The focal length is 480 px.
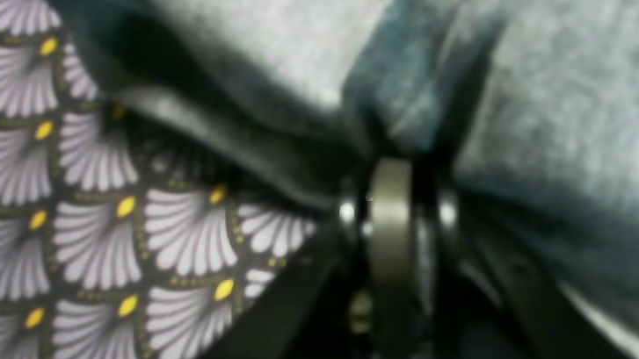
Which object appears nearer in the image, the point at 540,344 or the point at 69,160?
the point at 540,344

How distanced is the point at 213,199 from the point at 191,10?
1.88 inches

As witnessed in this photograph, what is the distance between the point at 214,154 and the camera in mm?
140

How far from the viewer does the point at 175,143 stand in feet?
0.474

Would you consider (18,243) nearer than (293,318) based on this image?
No

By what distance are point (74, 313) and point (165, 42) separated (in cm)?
7.7

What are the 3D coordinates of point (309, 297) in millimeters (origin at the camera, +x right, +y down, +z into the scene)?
(-1, 19, 76)

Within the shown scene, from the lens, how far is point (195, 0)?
111 mm

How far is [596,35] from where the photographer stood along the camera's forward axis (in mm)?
81

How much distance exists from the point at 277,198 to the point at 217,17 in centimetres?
4.5

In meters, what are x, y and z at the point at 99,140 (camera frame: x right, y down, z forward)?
(-0.060, -0.010, 0.152)

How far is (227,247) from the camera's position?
0.133 meters

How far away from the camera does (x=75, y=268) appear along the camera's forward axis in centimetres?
14.6

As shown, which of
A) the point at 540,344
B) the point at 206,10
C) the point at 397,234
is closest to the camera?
the point at 540,344

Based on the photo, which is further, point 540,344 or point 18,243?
point 18,243

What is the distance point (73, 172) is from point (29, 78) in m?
0.034

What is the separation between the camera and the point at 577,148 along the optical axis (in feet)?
0.262

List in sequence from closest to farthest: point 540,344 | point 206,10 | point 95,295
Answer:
point 540,344 < point 206,10 < point 95,295

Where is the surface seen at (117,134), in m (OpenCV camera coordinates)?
(-0.055, -0.012, 0.151)

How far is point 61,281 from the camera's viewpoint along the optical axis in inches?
5.75

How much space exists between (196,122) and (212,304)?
46 millimetres

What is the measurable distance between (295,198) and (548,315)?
2.77 inches

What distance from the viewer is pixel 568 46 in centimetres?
8.3
